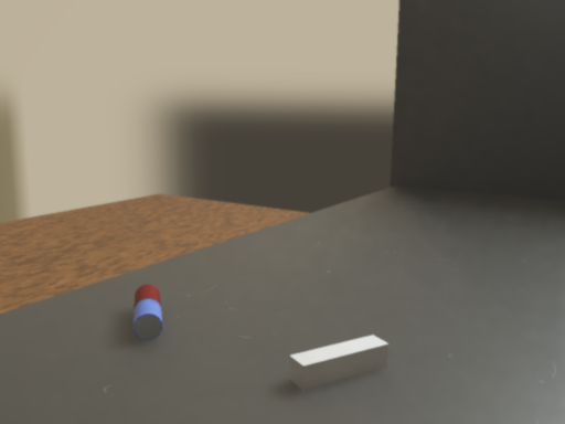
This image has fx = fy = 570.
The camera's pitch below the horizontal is 11 deg.
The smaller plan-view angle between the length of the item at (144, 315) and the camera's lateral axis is 76 deg.
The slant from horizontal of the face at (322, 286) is 0 deg.
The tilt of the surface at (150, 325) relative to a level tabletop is 90 deg.
